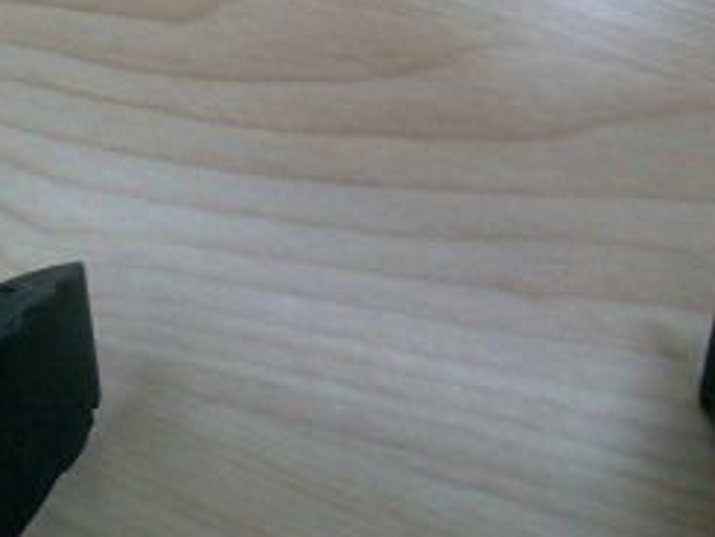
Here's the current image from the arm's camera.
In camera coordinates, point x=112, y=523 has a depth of 9 centimetres.
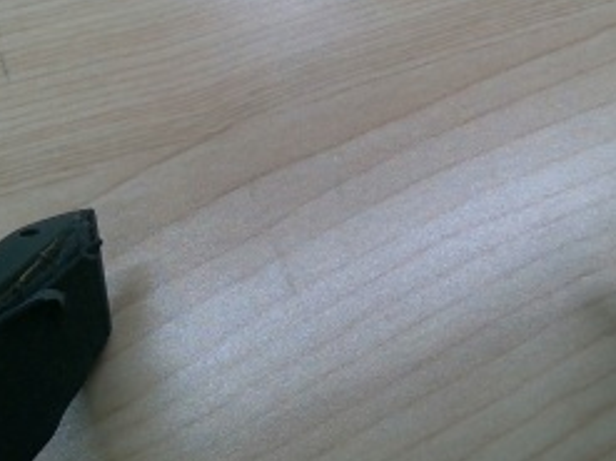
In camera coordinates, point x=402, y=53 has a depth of 12 centimetres.
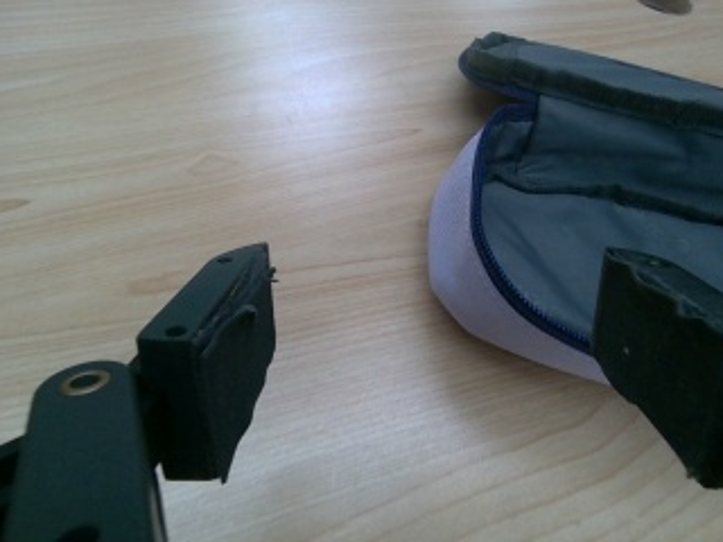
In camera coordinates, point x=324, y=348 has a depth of 18 centimetres.
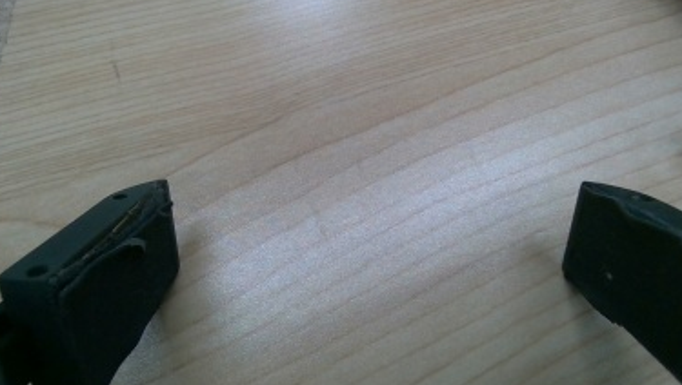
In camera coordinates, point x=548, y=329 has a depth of 9 centimetres.
